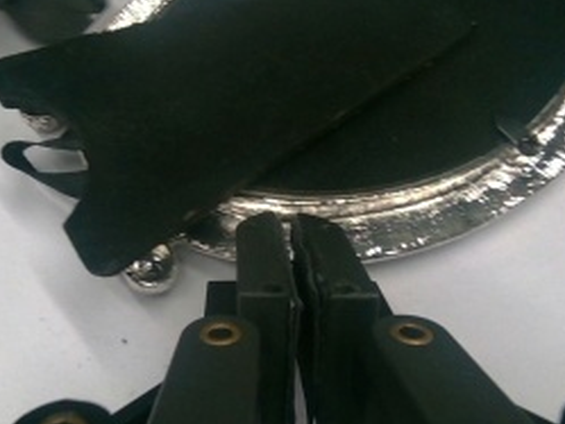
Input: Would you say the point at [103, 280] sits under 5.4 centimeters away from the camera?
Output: No.
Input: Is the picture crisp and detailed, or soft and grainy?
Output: It is rather soft and grainy, with little detail in the dark areas.
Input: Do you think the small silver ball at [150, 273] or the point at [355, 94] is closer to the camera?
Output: The small silver ball at [150, 273].
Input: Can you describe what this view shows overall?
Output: A dark gripper with two jaws close together reaches up from the bottom of the view over a pale surface. Ahead of it lies a round or oval object with a dark backing and a bumpy, shiny silver rim. A flat black piece, wider at one end, lies across the backing, and silver balls show at the edge.
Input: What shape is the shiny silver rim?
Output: It is curved, like part of a circle or an oval.
